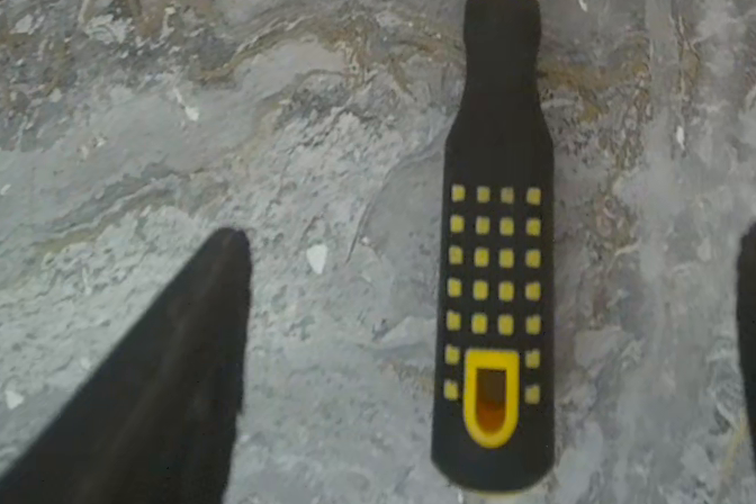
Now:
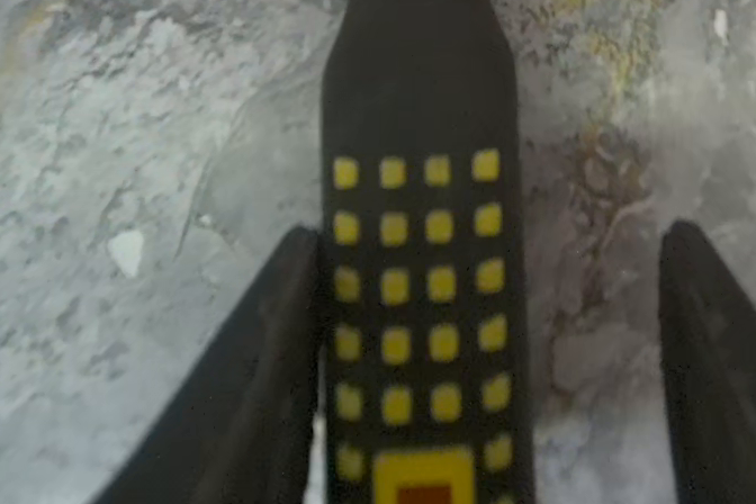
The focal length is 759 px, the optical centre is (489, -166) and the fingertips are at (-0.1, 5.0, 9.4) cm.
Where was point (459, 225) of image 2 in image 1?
[517, 227]
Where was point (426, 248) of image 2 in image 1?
[499, 237]
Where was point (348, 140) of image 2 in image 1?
[458, 177]
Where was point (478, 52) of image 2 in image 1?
[536, 138]
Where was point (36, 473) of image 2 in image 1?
[253, 400]
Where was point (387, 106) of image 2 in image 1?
[485, 160]
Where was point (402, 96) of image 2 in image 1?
[493, 155]
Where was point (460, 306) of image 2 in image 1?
[516, 272]
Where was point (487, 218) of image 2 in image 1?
[533, 226]
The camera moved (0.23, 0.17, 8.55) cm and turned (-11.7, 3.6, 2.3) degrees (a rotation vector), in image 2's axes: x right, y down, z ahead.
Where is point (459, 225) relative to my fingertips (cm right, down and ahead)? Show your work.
In image 1: (517, 227)
Lens distortion: small, but non-square pixels can throw off triangulation
Depth by eye ≈ 8.7 cm
Right of the camera ≈ -0.3 cm
Down from the camera ≈ 4.2 cm
Offset = (right, down, depth) − fingertips = (-0.3, 4.2, 8.7) − (-0.1, 5.0, 9.4) = (-0.2, -0.8, -0.7) cm
Between the fingers? maybe
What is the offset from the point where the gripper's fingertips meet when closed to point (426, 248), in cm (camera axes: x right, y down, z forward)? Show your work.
In image 1: (499, 237)
Lens distortion: small, but non-square pixels can throw off triangulation
Depth by eye ≈ 8.7 cm
Right of the camera ≈ -0.7 cm
Down from the camera ≈ 4.4 cm
Offset = (right, down, depth) − fingertips = (-0.7, 4.4, 8.7) − (-0.1, 5.0, 9.4) = (-0.6, -0.6, -0.7) cm
Between the fingers? yes
